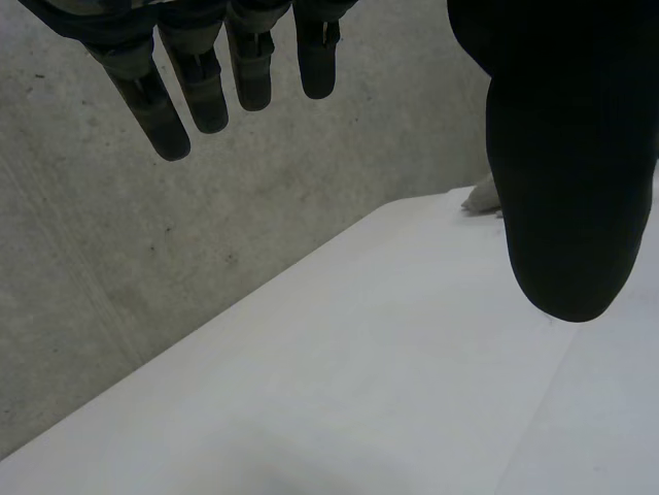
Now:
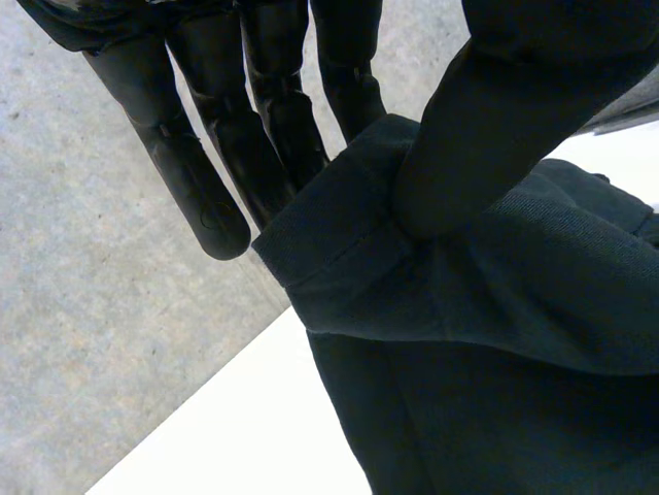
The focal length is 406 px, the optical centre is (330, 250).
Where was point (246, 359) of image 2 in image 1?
[72, 426]
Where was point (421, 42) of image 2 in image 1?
[343, 100]
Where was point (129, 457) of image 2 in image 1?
out of view
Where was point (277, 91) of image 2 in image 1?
moved
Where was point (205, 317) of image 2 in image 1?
[27, 365]
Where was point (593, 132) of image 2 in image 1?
[492, 214]
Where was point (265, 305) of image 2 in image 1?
[116, 357]
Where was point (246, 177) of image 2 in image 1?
moved
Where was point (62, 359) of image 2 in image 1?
out of view
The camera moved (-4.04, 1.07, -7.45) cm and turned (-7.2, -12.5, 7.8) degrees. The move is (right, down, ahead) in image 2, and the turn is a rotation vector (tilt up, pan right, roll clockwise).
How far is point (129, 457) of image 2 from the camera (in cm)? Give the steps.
Same point in image 1: out of view, so can't triangulate
Depth ≈ 62.0 cm
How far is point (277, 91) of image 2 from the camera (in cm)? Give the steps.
Same point in image 1: it moved, so can't triangulate
Depth ≈ 13.9 cm
